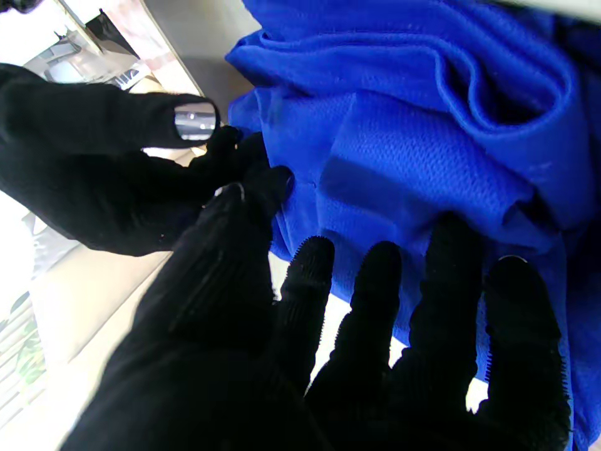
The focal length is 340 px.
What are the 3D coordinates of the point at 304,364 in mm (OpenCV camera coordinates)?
(2, 47, 116)

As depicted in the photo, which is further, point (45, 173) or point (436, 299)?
point (45, 173)

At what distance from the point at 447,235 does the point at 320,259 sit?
5.0 centimetres

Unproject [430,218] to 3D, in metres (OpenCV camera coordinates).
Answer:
(0.047, -0.003, 0.121)

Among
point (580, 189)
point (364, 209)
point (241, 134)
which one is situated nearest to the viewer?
point (580, 189)

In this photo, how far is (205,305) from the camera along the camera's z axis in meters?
0.064

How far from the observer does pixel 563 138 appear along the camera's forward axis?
0.085 metres

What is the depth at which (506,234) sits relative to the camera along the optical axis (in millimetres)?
106

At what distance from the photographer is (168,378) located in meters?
0.053

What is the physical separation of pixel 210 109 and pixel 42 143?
0.221 feet

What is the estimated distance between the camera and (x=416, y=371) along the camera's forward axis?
99mm

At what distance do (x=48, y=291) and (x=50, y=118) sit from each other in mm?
502

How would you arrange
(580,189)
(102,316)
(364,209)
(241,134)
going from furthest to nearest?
1. (102,316)
2. (241,134)
3. (364,209)
4. (580,189)

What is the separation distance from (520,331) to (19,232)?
0.808 m

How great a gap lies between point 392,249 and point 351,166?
0.037 m

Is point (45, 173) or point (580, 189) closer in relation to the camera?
point (580, 189)

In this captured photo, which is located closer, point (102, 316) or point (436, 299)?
point (436, 299)

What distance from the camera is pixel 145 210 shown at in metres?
0.171

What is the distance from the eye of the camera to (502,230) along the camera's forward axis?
0.345 ft

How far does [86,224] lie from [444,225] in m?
0.156

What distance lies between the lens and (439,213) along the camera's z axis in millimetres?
117

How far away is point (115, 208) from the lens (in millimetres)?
162

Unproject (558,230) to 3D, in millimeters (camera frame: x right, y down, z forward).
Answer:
(84, 2, 107)
